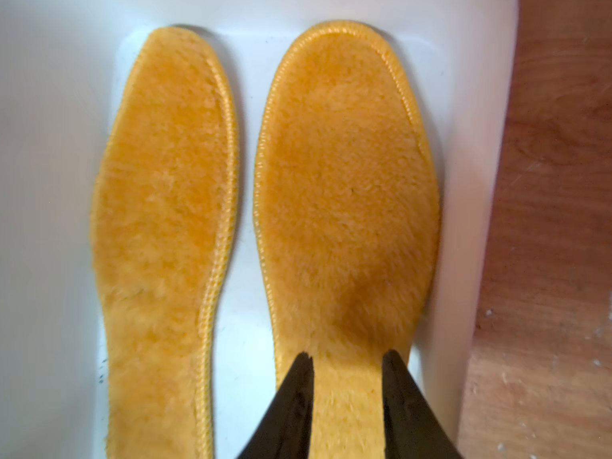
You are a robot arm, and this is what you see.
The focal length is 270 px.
Prompt: Is the gripper's aim off the yellow insole at <348, 196> by no more than 1 inch?
Response: no

Prompt: Distance from the jaw tips to the shallow white plastic storage box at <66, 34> along the approach axis, in inches?
Response: 3.0 inches

Prompt: The yellow insole at <348, 196> — how far ahead of the fingertips along the approach axis, in inches?
Response: 1.6 inches

Prompt: Move the end effector until it points at the shallow white plastic storage box — how far in each direction, sideways and vertical, in inches?
Response: left: 5.0 inches / up: 4.0 inches

